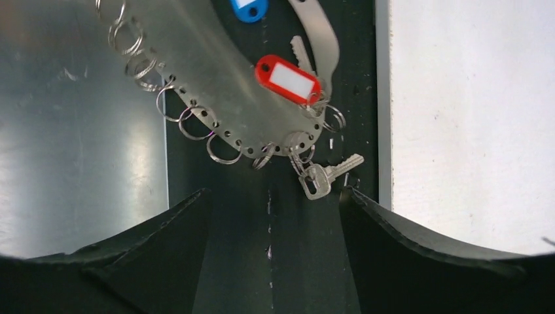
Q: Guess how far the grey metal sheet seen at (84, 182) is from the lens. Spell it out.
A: Seventeen centimetres
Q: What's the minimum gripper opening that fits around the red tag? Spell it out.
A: Two centimetres
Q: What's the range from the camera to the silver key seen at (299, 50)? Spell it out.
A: Twenty centimetres
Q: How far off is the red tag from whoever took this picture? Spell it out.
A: Seventeen centimetres
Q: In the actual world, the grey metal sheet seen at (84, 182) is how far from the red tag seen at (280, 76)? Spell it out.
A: Fourteen centimetres
